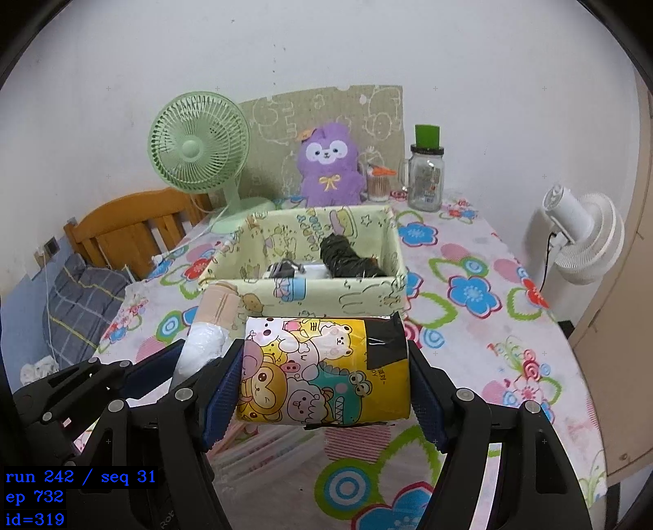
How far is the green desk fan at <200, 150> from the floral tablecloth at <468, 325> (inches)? 20.0
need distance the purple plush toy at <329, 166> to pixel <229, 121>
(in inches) 8.9
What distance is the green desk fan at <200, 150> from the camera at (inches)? 14.8
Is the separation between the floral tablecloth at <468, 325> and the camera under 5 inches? no
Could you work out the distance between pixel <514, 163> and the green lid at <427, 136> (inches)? 13.6
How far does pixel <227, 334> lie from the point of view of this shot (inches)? 5.6
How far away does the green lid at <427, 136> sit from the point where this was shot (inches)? 16.2
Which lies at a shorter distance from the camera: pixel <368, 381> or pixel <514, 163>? pixel <368, 381>
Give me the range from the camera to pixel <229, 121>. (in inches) 14.4
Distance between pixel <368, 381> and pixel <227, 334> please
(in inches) 3.6
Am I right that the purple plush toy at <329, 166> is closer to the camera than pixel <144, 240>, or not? yes
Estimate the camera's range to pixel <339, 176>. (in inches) 19.5
